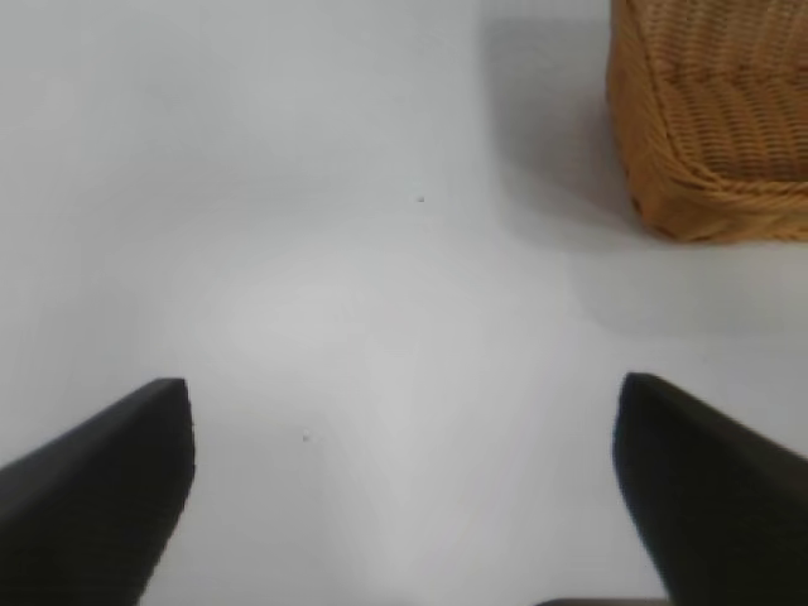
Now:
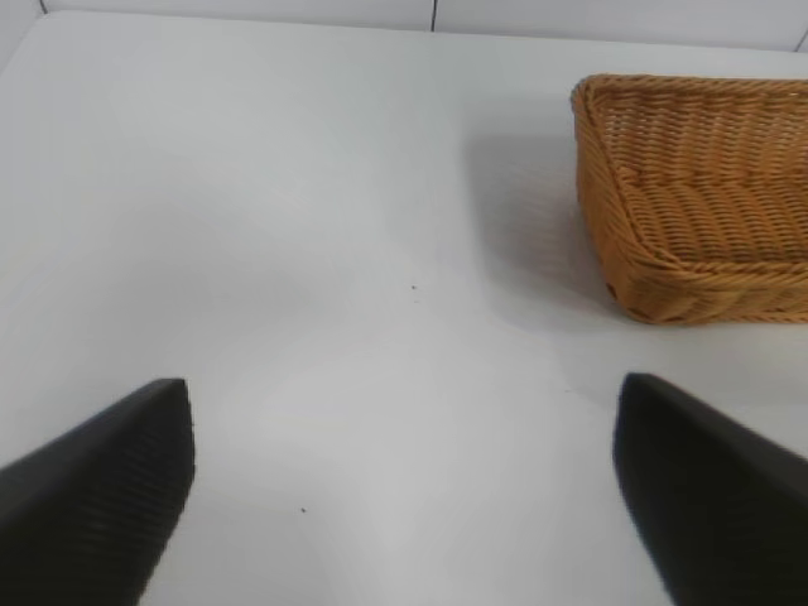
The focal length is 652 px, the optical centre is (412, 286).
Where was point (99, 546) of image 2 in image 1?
on the gripper
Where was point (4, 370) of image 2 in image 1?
out of view
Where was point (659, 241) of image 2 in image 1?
[694, 152]
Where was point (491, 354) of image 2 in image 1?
[502, 273]
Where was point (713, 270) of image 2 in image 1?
[756, 191]
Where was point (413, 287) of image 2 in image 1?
[419, 196]
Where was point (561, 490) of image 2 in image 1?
[569, 420]
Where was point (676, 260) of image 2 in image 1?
[715, 179]
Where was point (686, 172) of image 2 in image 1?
[729, 66]
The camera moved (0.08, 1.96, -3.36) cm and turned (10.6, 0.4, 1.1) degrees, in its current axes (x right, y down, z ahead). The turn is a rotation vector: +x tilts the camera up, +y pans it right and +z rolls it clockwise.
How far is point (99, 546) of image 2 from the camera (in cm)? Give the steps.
Match in image 1: it moves with the camera, so can't triangulate
Depth ≈ 8.9 cm
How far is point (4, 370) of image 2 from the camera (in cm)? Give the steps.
Match in image 1: out of view, so can't triangulate
Depth ≈ 38.8 cm
